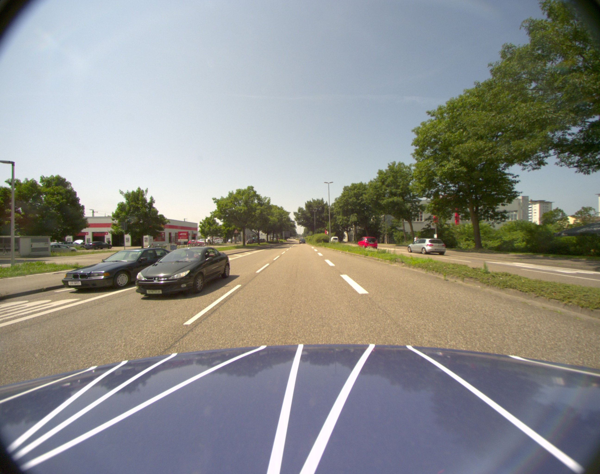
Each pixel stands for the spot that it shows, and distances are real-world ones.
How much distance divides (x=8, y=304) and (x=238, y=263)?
980cm

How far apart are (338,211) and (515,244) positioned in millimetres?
38584

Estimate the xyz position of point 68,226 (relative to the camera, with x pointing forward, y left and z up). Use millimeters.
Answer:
(25823, 28553, 1580)

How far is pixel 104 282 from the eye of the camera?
22.8ft

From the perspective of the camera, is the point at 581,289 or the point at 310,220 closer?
the point at 581,289

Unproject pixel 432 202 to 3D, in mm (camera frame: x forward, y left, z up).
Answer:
(23645, -14755, 4154)

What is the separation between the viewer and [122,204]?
1069 inches

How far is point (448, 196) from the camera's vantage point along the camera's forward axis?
898 inches

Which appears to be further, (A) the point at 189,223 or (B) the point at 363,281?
(A) the point at 189,223

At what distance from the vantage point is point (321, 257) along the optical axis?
17.2m

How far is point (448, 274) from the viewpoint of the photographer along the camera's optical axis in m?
7.41

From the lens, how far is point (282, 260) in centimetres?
1625

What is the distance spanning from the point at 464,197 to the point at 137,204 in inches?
1517

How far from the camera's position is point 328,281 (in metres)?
7.98

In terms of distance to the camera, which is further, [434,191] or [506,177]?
[434,191]

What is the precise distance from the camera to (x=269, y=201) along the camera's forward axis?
38649 millimetres

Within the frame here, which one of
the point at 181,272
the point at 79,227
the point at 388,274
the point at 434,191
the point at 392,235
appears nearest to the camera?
the point at 181,272

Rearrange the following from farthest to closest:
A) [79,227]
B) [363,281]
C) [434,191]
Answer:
[79,227] → [434,191] → [363,281]

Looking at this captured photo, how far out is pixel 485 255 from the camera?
17270 mm

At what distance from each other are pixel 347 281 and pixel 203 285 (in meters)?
4.99

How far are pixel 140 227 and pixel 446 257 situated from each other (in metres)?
36.3

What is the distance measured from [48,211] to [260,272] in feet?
94.4

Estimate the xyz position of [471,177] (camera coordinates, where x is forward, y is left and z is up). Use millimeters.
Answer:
(18017, -14559, 5282)
